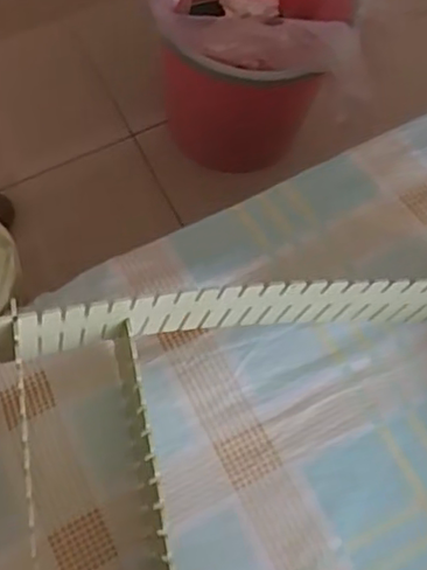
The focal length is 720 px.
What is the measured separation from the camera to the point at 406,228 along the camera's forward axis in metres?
0.519

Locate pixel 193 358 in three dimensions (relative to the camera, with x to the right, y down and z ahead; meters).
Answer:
(-0.014, 0.046, 0.475)

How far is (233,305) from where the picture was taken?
0.427 meters

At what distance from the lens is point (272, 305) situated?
43.5 cm

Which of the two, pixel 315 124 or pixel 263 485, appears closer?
pixel 263 485

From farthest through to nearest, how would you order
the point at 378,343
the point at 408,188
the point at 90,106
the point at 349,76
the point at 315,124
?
the point at 90,106 → the point at 315,124 → the point at 349,76 → the point at 408,188 → the point at 378,343

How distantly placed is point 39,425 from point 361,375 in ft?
0.671

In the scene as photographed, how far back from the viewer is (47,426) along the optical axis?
1.493ft

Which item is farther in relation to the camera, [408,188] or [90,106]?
[90,106]

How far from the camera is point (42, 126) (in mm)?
1268

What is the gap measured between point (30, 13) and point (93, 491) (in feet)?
2.801

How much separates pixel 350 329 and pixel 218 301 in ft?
0.361

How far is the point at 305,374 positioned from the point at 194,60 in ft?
1.526

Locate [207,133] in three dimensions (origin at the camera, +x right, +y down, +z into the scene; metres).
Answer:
(-0.010, -0.226, 1.058)

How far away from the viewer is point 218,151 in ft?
3.545

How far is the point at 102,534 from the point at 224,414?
10.0 centimetres

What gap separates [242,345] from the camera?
0.478 metres

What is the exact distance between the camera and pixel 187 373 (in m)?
0.471

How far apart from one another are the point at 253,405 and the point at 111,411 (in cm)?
8.9

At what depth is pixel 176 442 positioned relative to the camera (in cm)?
45.7

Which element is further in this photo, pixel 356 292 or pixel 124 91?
pixel 124 91

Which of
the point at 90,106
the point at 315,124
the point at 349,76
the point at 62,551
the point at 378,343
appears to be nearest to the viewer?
the point at 62,551

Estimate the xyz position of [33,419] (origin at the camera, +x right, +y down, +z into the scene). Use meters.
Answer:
(-0.113, 0.083, 0.456)
